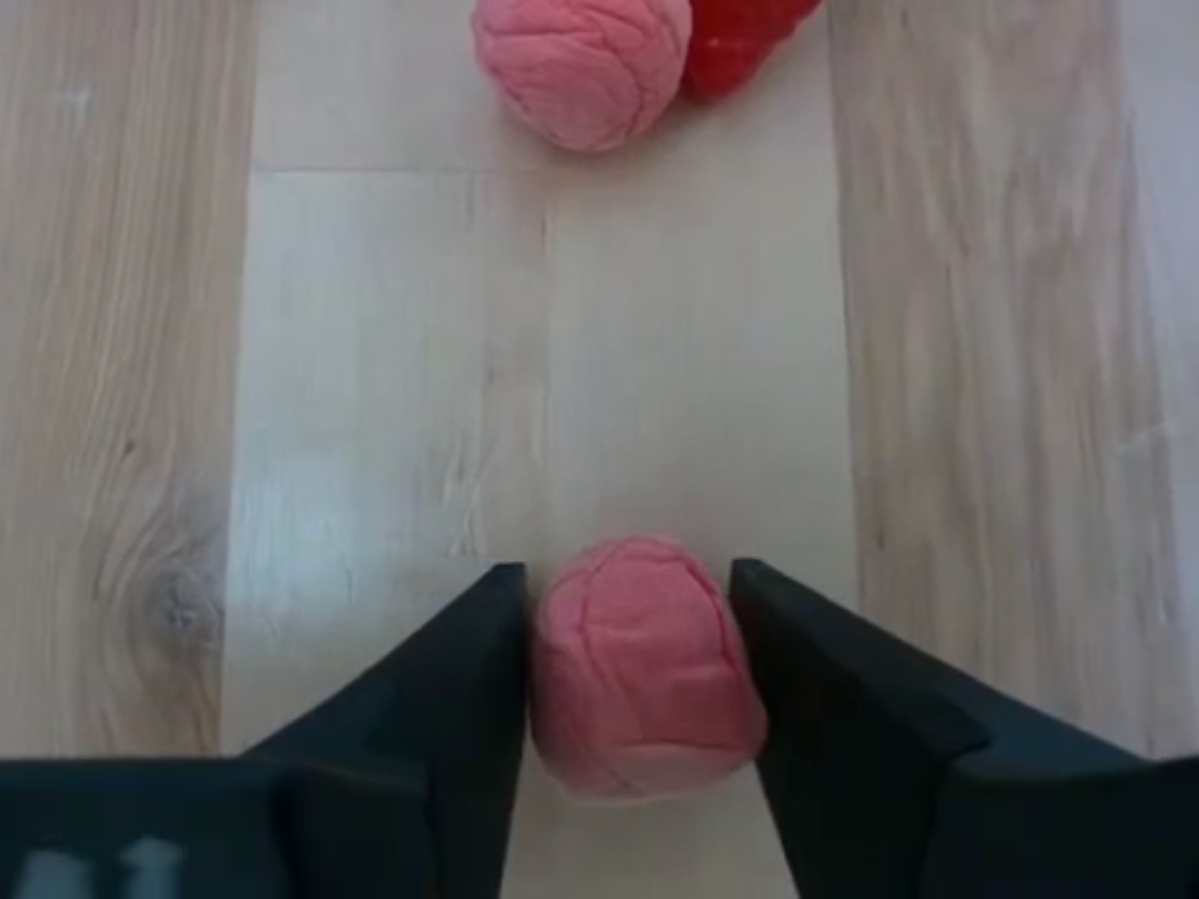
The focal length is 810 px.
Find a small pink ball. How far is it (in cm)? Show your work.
Location: (583, 58)
Edge pixels: (490, 76), (680, 76)
Apparent size = 680 - 490 = 190 px
Physical size ≈ 2.5 cm
Depth = focal length * physical size / apparent size = 810 * 2.5 / 190 = 10.7 cm
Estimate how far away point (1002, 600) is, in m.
0.113
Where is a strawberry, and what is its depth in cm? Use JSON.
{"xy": [738, 46], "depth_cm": 11.1}
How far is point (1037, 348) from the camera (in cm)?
11.8
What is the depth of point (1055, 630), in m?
0.113
